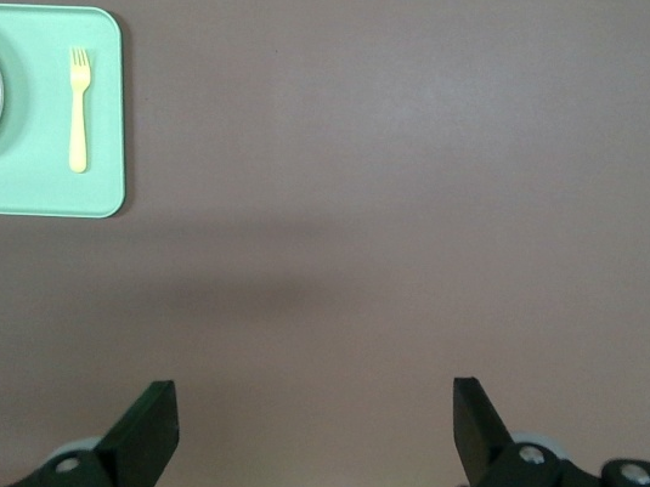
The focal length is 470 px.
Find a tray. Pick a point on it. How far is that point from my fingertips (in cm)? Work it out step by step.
Where the fingertips would meet: pixel (315, 385), depth ≈ 16.4 cm
Tray: pixel (18, 175), depth ≈ 61.8 cm
Forward = object depth - fingertip depth = 61.8 - 16.4 = 45.4 cm
Right of the fingertips ≈ -42.4 cm
Down from the fingertips ≈ -11.2 cm
Total distance = √(forward² + right² + down²) = √(45.4² + (-42.4)² + (-11.2)²) = 63.1 cm
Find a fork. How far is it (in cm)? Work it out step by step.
Position in the image: (80, 63)
Edge pixels: (80, 47), (80, 171)
Span in pixels = 171 - 47 = 124 px
Actual span ≈ 15.7 cm
Distance = focal length · actual span / span in pixels = 470 · 15.7 / 124 = 59.5 cm
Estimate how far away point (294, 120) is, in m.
0.601
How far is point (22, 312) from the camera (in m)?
0.647
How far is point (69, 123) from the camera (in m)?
0.605
